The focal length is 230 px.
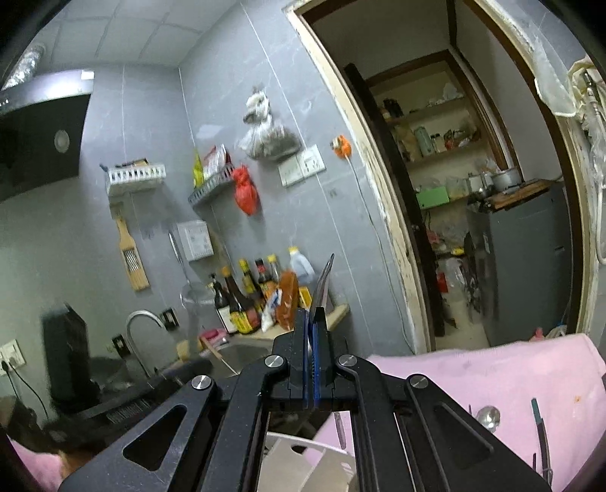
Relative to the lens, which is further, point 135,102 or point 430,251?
point 430,251

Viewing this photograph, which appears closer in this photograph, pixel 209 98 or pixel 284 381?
pixel 284 381

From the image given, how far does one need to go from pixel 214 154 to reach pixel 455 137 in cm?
172.1

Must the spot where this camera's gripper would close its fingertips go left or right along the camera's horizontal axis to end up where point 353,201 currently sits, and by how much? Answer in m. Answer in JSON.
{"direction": "right", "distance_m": 0.147}

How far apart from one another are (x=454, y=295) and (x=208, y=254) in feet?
4.907

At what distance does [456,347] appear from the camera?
1.214 meters

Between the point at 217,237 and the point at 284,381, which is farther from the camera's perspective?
the point at 217,237

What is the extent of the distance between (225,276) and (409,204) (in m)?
1.183

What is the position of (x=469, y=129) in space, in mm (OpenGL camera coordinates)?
(1306, 1001, -1291)

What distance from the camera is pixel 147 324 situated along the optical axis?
68.5 cm

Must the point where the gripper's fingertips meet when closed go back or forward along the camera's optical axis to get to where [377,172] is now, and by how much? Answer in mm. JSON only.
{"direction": "forward", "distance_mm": 498}

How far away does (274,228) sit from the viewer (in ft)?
2.840

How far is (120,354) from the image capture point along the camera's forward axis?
0.547 meters

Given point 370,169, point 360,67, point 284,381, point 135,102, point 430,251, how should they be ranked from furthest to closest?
point 360,67 > point 430,251 > point 135,102 > point 370,169 > point 284,381

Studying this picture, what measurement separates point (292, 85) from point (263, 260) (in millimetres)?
688

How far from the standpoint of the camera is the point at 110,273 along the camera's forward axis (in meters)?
0.612

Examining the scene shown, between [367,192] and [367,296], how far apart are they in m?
0.338

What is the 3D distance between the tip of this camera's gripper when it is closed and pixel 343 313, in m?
0.653

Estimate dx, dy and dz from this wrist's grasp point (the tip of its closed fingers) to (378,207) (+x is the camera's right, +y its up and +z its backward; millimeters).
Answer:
(216, 178, -525)

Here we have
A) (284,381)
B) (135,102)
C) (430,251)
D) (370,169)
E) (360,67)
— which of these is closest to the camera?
(284,381)

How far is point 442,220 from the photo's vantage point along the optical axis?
1630 mm

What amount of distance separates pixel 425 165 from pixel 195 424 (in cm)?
202.1

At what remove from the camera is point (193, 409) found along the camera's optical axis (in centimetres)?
5.3

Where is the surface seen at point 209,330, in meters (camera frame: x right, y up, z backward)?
(-0.392, -0.312, -0.871)

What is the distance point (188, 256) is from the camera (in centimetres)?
86.3

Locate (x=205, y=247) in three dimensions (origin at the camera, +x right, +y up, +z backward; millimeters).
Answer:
(-408, 32, -902)

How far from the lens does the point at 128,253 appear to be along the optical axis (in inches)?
26.81
